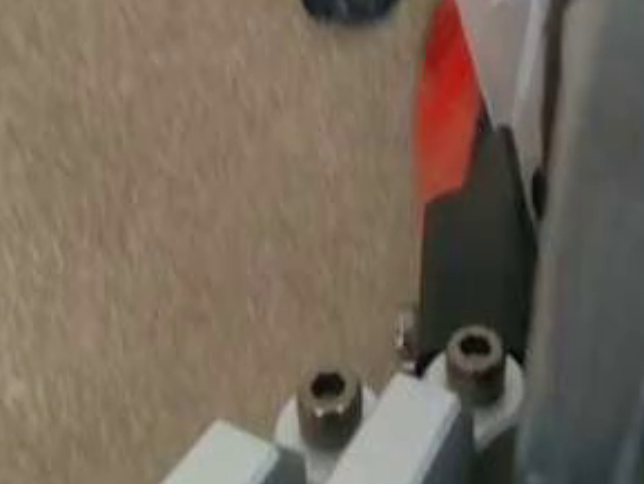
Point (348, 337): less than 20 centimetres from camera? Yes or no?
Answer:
No.
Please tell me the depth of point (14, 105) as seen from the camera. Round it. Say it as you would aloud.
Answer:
Forty-four centimetres.
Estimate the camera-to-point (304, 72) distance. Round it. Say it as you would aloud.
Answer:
Forty-three centimetres.
